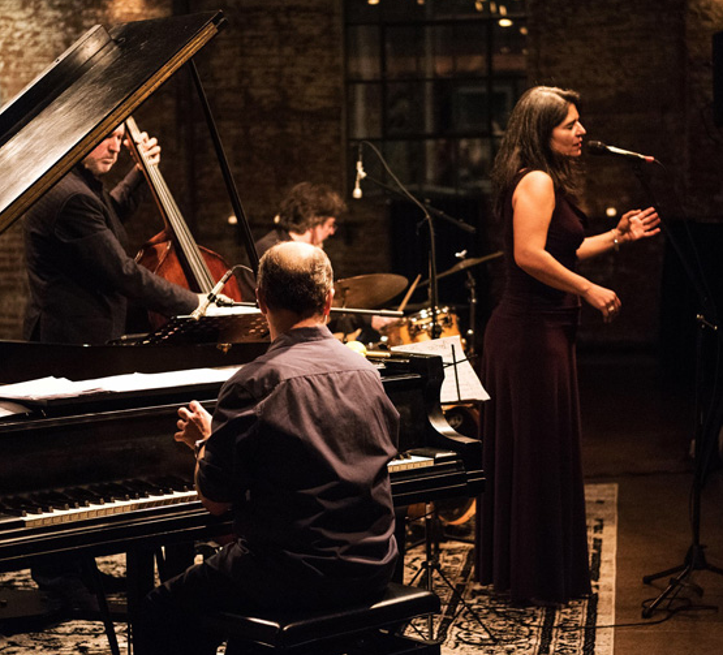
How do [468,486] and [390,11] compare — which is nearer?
[468,486]

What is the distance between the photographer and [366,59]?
12.4m

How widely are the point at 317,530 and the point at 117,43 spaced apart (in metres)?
1.68

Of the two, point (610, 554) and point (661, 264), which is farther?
point (661, 264)

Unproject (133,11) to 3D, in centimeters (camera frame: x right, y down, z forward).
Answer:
(-202, -281, 1089)

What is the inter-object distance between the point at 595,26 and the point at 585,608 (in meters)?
8.43

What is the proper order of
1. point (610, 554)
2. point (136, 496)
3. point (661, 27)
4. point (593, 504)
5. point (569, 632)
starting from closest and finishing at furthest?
1. point (136, 496)
2. point (569, 632)
3. point (610, 554)
4. point (593, 504)
5. point (661, 27)

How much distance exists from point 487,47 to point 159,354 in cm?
945

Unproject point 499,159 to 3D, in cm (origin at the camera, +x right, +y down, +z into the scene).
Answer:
(51, -62, 450)

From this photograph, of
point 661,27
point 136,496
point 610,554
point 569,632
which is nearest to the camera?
point 136,496

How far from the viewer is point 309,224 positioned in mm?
5990

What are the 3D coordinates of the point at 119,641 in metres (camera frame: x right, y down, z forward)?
(-0.83, 1.08, 4.20)

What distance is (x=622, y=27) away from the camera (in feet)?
38.5

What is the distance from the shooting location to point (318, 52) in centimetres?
1209

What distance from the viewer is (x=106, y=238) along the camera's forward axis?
4228 millimetres

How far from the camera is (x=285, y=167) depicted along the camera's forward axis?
39.9 ft

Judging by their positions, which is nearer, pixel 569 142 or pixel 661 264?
pixel 569 142

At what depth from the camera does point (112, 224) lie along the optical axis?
4525 millimetres

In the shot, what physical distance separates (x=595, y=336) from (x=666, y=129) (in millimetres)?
2105

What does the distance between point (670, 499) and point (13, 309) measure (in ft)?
21.8

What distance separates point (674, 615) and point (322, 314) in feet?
7.59

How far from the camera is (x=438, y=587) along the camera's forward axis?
473 centimetres

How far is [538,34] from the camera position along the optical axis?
39.0 ft
